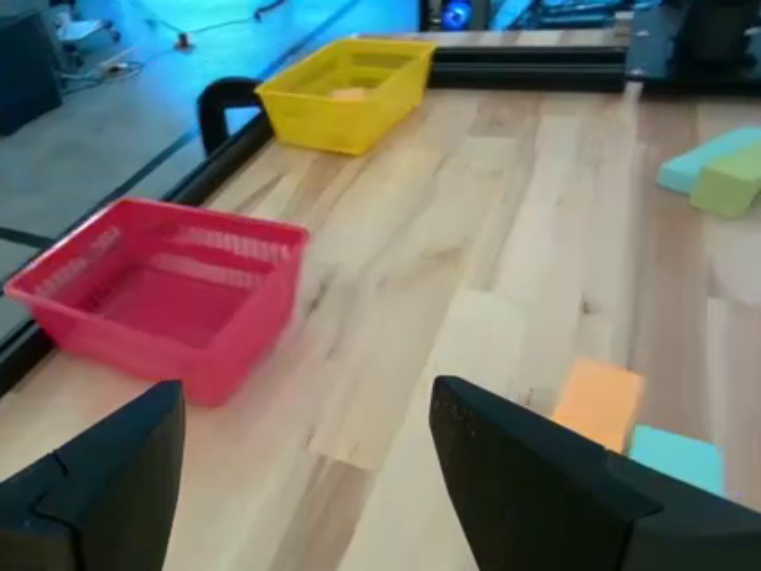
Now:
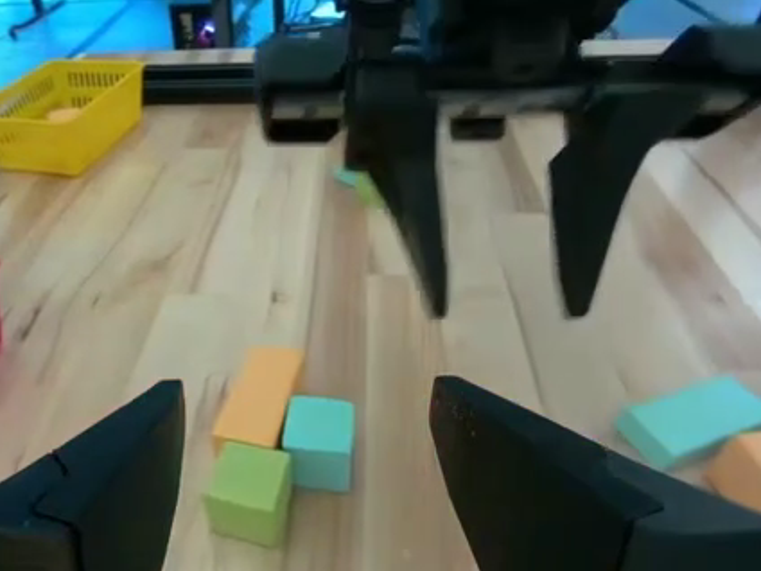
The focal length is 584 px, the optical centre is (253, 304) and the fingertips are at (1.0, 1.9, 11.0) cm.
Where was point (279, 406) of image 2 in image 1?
[620, 433]
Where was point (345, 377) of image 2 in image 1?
[680, 412]
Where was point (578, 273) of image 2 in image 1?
out of view
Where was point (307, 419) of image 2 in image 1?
[659, 453]
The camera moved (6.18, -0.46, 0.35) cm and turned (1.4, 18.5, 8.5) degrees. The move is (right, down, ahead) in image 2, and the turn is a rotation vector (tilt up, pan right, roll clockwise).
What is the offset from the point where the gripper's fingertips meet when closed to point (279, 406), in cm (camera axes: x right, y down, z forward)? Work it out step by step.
Same point in image 1: (620, 433)
Lens distortion: small
Corrected for the turn = (620, 433) rotated by (-1.4, -18.5, -8.5) degrees = (410, 394)
Shift in x = 410 - 279 = 131 px
Pixels from centre = 410 - 253 = 157 px
Depth = (focal length * move right - pixels from centre * move ahead) / shift = (584 * 6.18 - 157 * 0.35) / 131 = (3609.12 - 54.95) / 131 = 3554.17 / 131 = 27.1 cm
Right of the camera = (x - centre x) * depth / focal length = (279 - 253) * 27.1 / 584 = 1.2 cm
Down from the camera = (y - centre y) * depth / focal length = (406 - 304) * 27.1 / 584 = 4.7 cm
Offset = (right, down, depth) - fingertips = (1.2, 4.7, 27.1) - (1.0, 1.9, 11.0) = (0.2, 2.8, 16.1) cm
If I closed now, would that point be between the fingertips? no
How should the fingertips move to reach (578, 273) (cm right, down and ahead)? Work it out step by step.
Same point in image 1: out of view, so can't triangulate
Depth by eye ~ 20.1 cm
Right of the camera = (x - centre x) * depth / focal length = (578 - 253) * 20.1 / 584 = 11.2 cm
Down from the camera = (y - centre y) * depth / focal length = (273 - 304) * 20.1 / 584 = -1.1 cm
Offset = (right, down, depth) - fingertips = (11.2, -1.1, 20.1) - (1.0, 1.9, 11.0) = (10.2, -3.0, 9.1) cm
If I closed now, would that point be between the fingertips? no
